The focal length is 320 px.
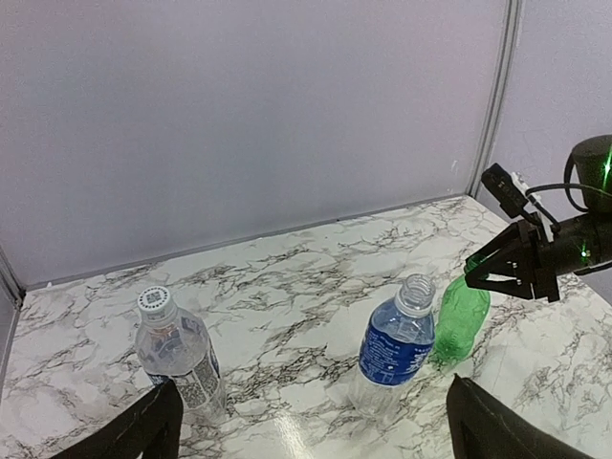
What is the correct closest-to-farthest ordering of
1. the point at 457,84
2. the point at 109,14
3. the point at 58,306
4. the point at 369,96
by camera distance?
the point at 109,14
the point at 58,306
the point at 369,96
the point at 457,84

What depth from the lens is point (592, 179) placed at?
22.1 centimetres

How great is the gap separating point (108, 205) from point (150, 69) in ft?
0.81

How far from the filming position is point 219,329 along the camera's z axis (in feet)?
1.47

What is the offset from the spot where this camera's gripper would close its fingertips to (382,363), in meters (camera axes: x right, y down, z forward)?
(0.061, 0.059, 0.172)

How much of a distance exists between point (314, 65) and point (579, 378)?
692mm

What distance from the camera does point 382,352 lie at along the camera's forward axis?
0.851 ft

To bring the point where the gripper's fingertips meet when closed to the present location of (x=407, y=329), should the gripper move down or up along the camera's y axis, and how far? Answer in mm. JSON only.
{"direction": "down", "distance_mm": 22}

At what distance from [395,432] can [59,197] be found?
62.8cm

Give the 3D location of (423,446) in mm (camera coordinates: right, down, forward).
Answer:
(131, 247, 310)

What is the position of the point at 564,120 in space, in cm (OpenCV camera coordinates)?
(60.0, -27.5, 57.1)

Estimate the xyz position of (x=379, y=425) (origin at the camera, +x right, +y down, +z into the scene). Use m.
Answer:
(0.080, 0.226, 0.336)

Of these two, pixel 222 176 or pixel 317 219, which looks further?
pixel 317 219

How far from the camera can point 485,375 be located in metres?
0.39

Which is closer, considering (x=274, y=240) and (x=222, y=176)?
(x=222, y=176)

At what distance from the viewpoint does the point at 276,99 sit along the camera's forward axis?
1.716 ft

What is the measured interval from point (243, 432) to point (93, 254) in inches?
17.39

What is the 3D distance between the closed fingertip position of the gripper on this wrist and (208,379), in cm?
22.7

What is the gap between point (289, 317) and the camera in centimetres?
47.4

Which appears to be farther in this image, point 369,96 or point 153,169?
point 369,96

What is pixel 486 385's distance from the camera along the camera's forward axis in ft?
1.22

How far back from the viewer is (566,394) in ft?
1.11

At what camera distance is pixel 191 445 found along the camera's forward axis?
0.989 feet

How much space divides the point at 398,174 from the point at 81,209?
2.209 ft

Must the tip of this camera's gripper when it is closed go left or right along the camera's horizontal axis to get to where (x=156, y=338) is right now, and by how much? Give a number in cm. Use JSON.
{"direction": "left", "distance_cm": 12.8}

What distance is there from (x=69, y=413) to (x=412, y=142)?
81.9 cm

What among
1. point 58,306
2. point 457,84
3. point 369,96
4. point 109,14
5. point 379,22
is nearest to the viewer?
point 109,14
